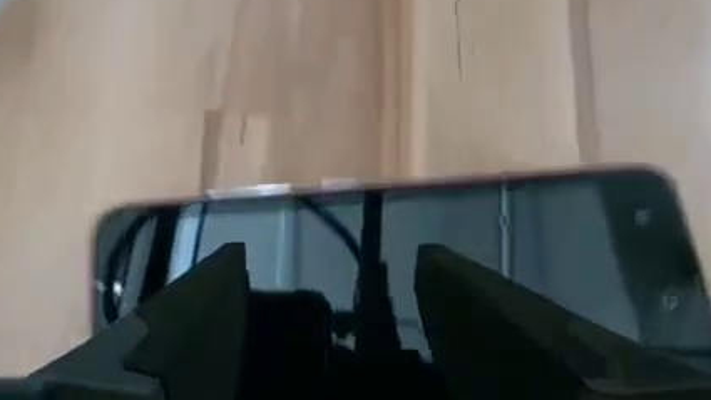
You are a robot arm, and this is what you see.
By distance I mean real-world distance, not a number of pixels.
**Question:** Please compute the straight-line distance between the point at (x=347, y=273) and the point at (x=260, y=109). Use a full sentence.
**Answer:** The actual distance between the point at (x=347, y=273) and the point at (x=260, y=109) is close to 5.1 centimeters.

**Question:** How far into the scene is the point at (x=260, y=109), counting from the camera? Use a full sentence.
**Answer:** The point at (x=260, y=109) lies at roughly 14.8 centimeters from the camera.

**Question:** Does the point at (x=241, y=30) fall at a range of less than 9.2 centimeters from the camera? Answer yes or no.
**Answer:** no

